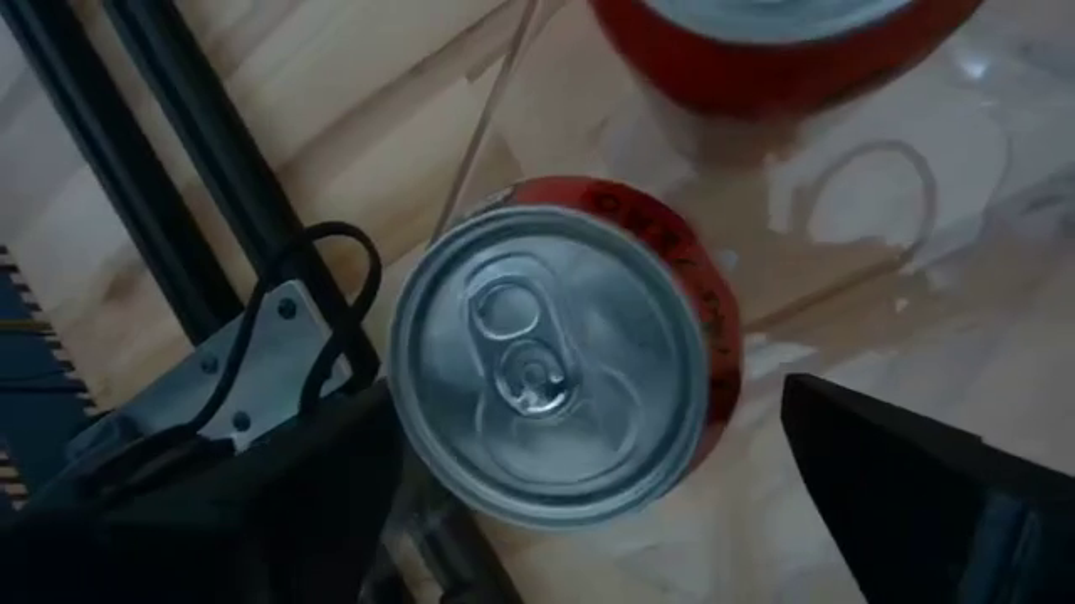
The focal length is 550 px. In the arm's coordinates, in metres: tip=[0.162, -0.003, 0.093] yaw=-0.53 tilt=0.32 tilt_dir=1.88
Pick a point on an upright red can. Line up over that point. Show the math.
Upright red can: pixel (555, 351)
Going straight down, the gripper lands at: (591, 402)
Error right in the picture ≈ -0.003 m
Error up in the picture ≈ 0.015 m
Picture right, in the arm's axes = (cos(yaw), sin(yaw)) = (cos(-0.53), sin(-0.53)) = (0.863, -0.506)
Picture up, in the arm's axes = (-sin(yaw), cos(yaw)) = (0.506, 0.863)
Move = error right * picture right + error up * picture up = -0.003 * (0.863, -0.506) + 0.015 * (0.506, 0.863) = (0.005, 0.014) m
Target = tip + move = (0.162, -0.003) + (0.005, 0.014) = (0.167, 0.011) m
Length of the move = sqrt(0.005^2 + 0.014^2) = 0.015 m
Lined up already (within 0.02 m)? 0.015 < 0.02, so yes
